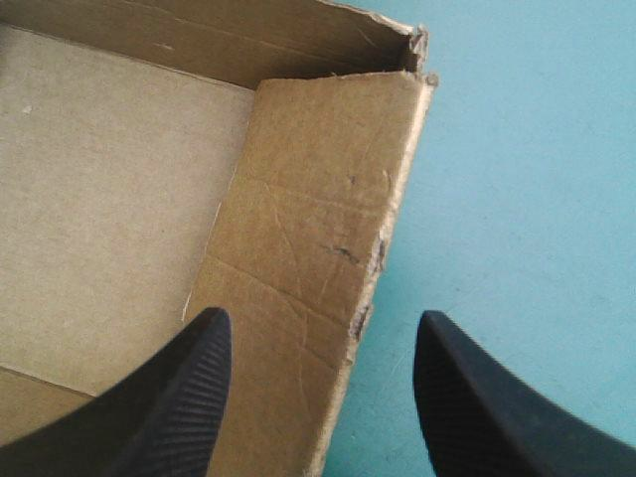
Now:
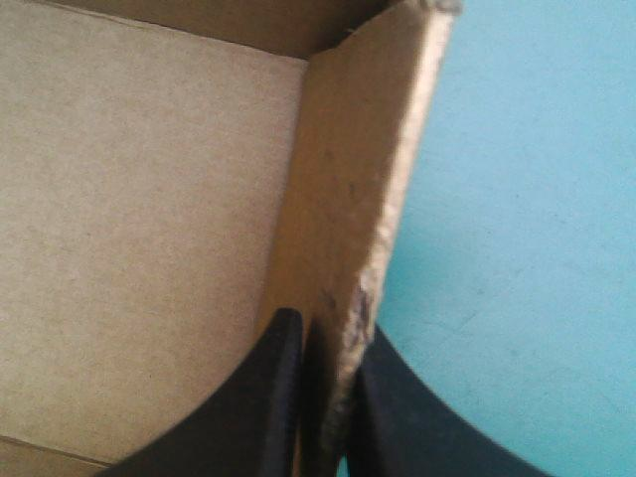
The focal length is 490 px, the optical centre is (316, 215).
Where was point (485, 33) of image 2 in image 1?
[463, 98]
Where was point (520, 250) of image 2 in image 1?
[487, 258]
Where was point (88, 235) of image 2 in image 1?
[161, 230]
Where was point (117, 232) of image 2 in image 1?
[183, 229]
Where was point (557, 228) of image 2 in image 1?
[515, 242]
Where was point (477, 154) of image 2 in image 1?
[456, 185]
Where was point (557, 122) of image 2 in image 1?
[515, 164]
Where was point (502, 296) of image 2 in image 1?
[473, 293]
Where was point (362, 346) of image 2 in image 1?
[371, 273]
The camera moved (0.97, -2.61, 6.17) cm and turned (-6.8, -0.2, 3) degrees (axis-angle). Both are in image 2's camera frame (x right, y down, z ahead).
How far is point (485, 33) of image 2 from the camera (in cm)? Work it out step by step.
In image 1: (463, 98)
Lens distortion: small
Without the rotation = (463, 98) rotated by (6.8, 0.2, -3) degrees = (462, 26)
Shift in x = 462 − 485 = -23 px
Pixels from centre = 462 − 316 = 146 px
Depth = (focal length × move right − pixels from centre × move ahead) ÷ shift = (490 × 0.97 − 146 × 6.17) ÷ (-23) = (475.3 − 900.82) ÷ (-23) = -425.52 ÷ (-23) = 18.5 cm
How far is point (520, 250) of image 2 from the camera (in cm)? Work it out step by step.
In image 1: (487, 258)
Lens distortion: small
Without the rotation = (487, 258) rotated by (6.8, 0.2, -3) degrees = (489, 191)
Shift in y = 191 − 250 = -59 px
Pixels from centre = 191 − 215 = -24 px
Depth = (focal length × move down − pixels from centre × move ahead) ÷ shift = (490 × (-2.61) − (-24) × 6.17) ÷ (-59) = (-1278.9 − (-148.08)) ÷ (-59) = -1130.82 ÷ (-59) = 19.2 cm
